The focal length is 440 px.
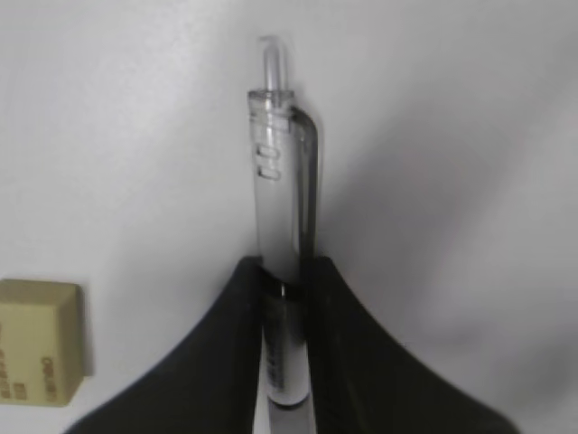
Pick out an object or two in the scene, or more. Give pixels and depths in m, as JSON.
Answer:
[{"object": "pen", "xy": [281, 181], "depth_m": 0.106}]

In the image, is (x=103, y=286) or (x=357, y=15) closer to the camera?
(x=357, y=15)

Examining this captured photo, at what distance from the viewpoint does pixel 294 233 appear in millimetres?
111

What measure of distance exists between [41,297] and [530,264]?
5.02 inches

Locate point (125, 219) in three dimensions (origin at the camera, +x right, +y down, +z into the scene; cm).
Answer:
(-4.2, 0.5, 11.4)

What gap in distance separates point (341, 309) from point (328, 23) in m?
0.061

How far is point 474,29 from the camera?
0.320 feet

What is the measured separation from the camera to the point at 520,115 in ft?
0.341

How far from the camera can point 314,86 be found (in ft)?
0.334

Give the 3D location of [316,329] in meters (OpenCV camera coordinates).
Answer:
(0.006, 0.029, 0.099)

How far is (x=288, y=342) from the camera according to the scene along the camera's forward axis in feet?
0.390

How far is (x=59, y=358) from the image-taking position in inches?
4.60

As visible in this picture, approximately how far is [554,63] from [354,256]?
64mm

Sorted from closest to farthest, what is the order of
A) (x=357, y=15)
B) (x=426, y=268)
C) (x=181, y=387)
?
(x=181, y=387), (x=357, y=15), (x=426, y=268)

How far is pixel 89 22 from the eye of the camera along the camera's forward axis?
0.097 metres

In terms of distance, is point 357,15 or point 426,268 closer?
point 357,15

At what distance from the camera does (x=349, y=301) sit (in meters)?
0.094
